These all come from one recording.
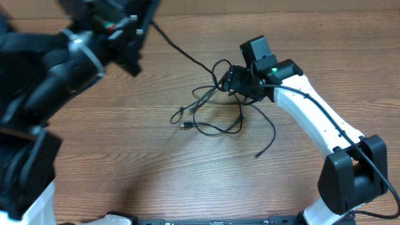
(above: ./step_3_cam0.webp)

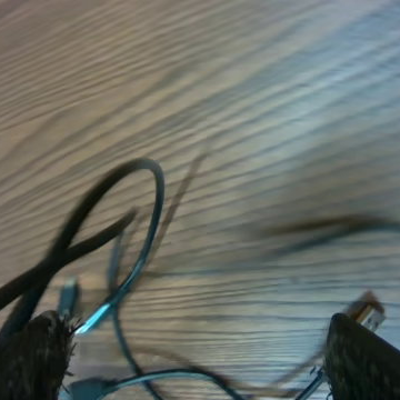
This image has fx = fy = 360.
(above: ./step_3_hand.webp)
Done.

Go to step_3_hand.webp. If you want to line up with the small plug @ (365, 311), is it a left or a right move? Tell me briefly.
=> Easy: right.
